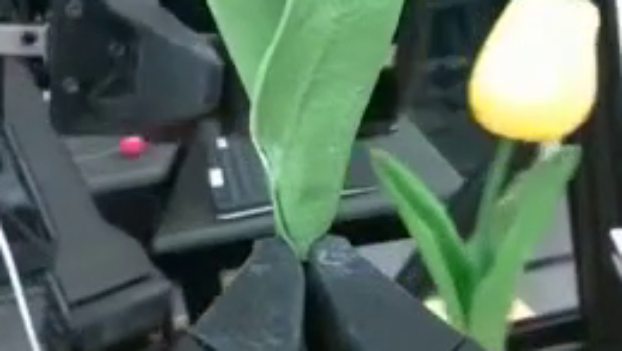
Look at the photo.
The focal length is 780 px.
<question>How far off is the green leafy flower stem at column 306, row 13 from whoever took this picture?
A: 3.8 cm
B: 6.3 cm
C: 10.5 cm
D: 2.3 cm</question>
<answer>C: 10.5 cm</answer>
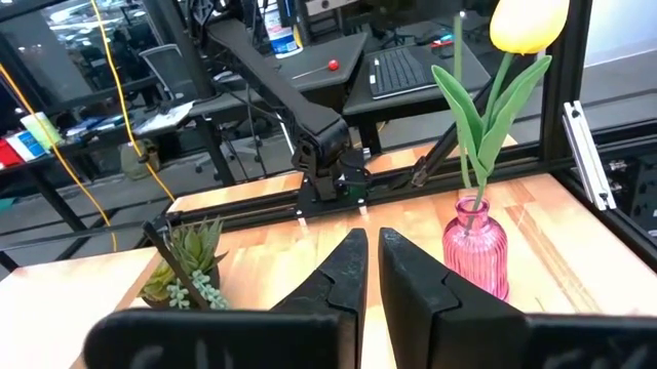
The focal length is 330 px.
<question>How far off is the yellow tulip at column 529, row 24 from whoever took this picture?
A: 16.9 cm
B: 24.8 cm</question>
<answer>A: 16.9 cm</answer>
